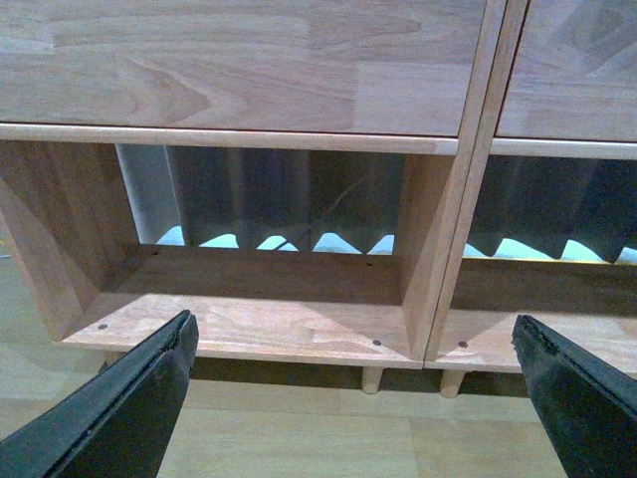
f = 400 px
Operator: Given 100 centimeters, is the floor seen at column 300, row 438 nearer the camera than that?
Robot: yes
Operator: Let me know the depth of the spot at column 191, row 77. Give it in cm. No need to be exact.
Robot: Roughly 39 centimeters.
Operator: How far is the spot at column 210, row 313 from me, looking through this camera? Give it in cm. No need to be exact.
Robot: The depth is 70 centimeters.
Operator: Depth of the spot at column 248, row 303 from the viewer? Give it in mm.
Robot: About 728 millimeters from the camera.
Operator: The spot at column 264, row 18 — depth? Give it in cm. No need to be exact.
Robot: I'd estimate 36 centimeters.
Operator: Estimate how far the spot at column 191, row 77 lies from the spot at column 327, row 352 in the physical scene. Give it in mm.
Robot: Looks like 440 millimeters.
